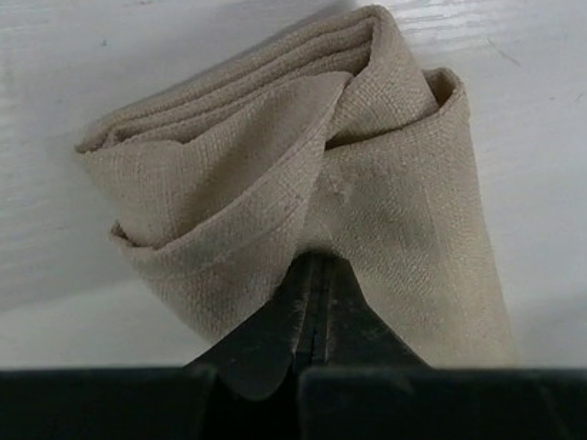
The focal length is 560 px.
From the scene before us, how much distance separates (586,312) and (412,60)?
168mm

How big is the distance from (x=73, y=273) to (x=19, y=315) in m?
0.018

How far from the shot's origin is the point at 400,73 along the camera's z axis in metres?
0.113

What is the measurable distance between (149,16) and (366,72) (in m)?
0.045

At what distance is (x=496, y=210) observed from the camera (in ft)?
0.576

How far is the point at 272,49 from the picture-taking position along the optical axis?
0.121m

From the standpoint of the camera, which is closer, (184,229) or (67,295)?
(184,229)

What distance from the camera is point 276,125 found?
0.381ft

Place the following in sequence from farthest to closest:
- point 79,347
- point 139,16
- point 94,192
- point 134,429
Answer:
point 79,347 → point 94,192 → point 139,16 → point 134,429

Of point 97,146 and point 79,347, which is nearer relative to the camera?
point 97,146

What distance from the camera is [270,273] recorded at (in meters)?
0.128

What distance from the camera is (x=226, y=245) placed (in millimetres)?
121

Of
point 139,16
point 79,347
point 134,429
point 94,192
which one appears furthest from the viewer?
point 79,347

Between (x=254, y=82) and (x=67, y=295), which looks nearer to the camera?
(x=254, y=82)

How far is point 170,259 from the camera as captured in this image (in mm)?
123

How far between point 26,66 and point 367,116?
69 millimetres

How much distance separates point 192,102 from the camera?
122 mm

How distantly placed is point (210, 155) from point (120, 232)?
3.2 cm

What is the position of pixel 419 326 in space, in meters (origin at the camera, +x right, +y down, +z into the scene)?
(0.036, 0.031, 0.159)

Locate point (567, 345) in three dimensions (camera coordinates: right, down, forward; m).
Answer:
(0.122, 0.056, 0.239)

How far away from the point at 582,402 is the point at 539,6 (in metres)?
0.132

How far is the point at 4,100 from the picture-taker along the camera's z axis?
11.7 cm

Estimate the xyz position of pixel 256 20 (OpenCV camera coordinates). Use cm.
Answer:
(-0.8, -4.3, 12.0)
